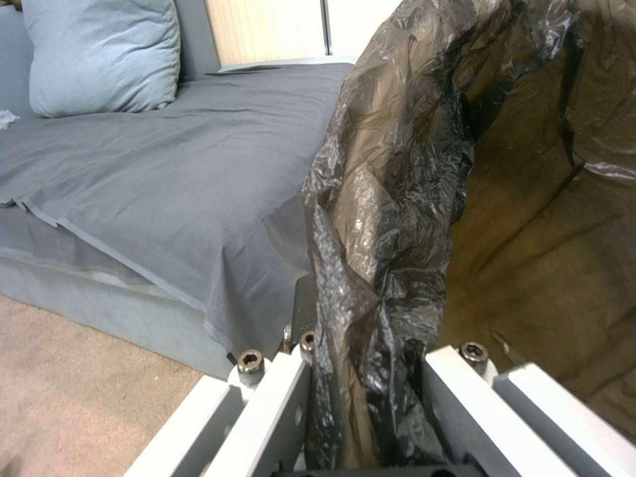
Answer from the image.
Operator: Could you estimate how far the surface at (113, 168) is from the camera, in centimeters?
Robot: That's 65.9 centimeters.
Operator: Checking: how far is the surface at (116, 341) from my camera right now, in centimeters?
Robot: Estimated at 72.9 centimeters.
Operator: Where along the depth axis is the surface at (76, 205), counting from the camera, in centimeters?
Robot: 57.3 centimeters or so.
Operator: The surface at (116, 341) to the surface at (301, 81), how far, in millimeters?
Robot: roughly 660 millimeters
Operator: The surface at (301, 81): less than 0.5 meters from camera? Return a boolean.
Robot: false
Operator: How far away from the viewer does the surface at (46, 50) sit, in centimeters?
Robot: Somewhere near 102.8 centimeters.
